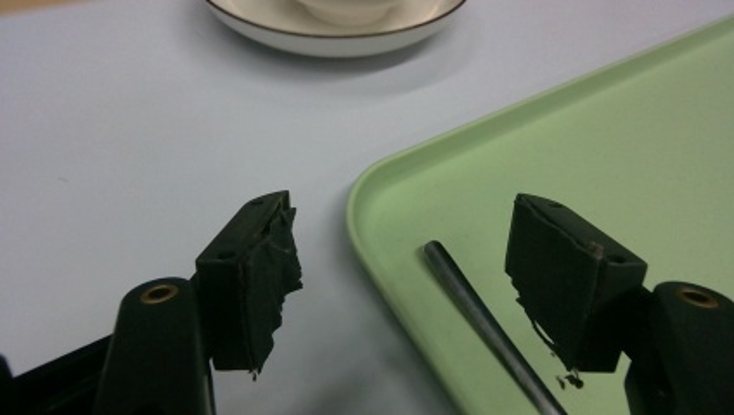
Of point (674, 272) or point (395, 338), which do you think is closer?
point (395, 338)

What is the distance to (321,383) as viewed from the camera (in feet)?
0.42

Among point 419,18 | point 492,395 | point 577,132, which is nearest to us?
point 492,395

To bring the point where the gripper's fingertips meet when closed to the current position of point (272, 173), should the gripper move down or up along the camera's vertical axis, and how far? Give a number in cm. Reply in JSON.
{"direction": "up", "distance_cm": 2.4}

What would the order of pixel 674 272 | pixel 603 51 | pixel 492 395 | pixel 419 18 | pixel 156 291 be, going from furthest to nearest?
pixel 603 51, pixel 419 18, pixel 674 272, pixel 492 395, pixel 156 291

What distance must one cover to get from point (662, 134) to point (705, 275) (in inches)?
3.49

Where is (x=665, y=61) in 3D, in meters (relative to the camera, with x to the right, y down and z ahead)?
(0.198, -0.097, 0.247)

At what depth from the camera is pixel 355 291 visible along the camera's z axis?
147 mm

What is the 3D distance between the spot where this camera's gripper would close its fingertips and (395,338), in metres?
0.05

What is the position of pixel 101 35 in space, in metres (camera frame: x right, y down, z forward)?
(-0.166, -0.108, 0.233)

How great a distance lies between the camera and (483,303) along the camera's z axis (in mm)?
143

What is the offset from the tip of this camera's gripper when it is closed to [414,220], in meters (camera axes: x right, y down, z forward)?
(0.011, -0.002, 0.051)

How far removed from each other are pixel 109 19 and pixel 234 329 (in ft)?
0.88

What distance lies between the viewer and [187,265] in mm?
149

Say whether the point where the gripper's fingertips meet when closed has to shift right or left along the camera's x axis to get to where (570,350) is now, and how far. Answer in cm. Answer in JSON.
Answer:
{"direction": "right", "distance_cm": 3.2}

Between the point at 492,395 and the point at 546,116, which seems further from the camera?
the point at 546,116

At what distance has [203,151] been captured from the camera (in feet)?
0.60

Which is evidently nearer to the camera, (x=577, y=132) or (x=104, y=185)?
(x=104, y=185)

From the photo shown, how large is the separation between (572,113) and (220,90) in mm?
199

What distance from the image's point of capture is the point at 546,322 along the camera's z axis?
85 mm

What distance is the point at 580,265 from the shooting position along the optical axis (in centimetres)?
7.4

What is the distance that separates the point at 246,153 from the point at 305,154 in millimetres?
29

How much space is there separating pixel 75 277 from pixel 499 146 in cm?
19.7

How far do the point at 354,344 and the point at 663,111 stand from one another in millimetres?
225

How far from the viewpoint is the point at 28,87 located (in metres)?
0.20

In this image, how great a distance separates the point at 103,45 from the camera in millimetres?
227

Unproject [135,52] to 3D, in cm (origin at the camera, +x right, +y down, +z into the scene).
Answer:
(-14.0, -9.4, 22.6)
